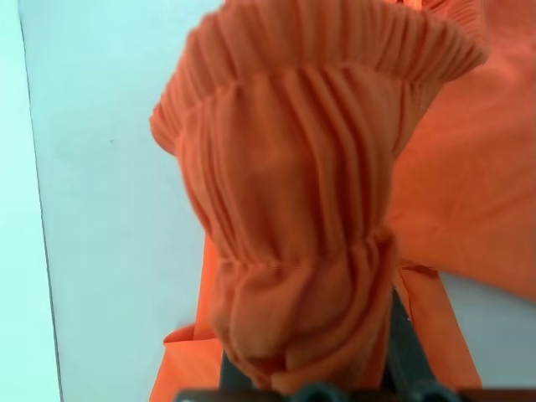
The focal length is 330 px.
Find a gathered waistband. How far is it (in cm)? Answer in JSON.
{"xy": [294, 167], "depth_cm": 5.8}
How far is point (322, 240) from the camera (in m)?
0.061
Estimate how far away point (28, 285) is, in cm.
24.6
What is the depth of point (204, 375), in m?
0.143
